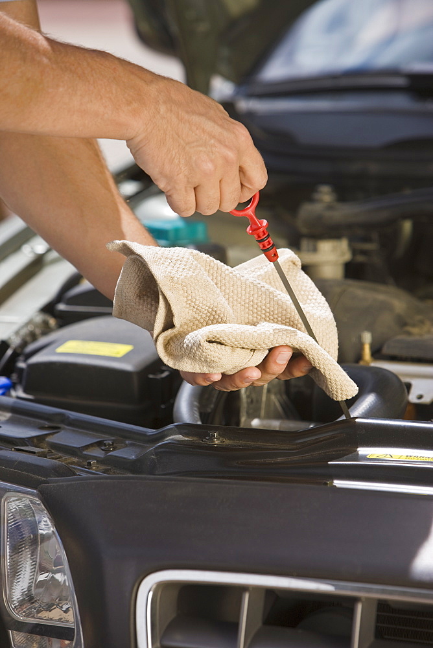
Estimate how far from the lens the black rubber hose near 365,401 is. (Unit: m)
Approx. 1.031 meters
